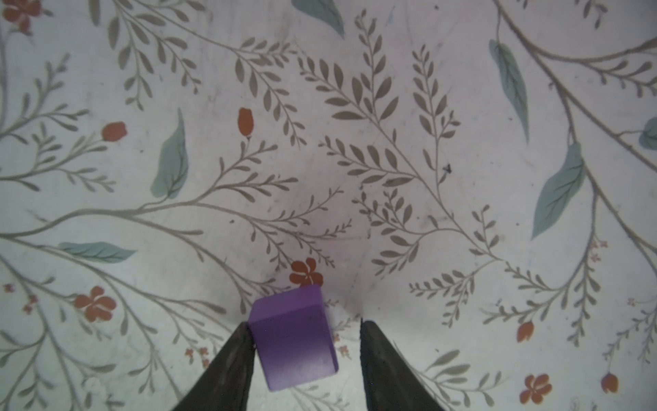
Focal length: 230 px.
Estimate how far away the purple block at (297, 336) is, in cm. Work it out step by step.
True size ≈ 2.8 cm
Edges: (256, 347), (329, 328)
Size in pixels = √((329 − 256)² + (347 − 328)²) = 75 px
Distance = focal length × true size ÷ size in pixels = 230 × 2.8 ÷ 75 = 8.6 cm
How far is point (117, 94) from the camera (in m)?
0.087
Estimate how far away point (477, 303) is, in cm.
10.6
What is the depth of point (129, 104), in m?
0.088
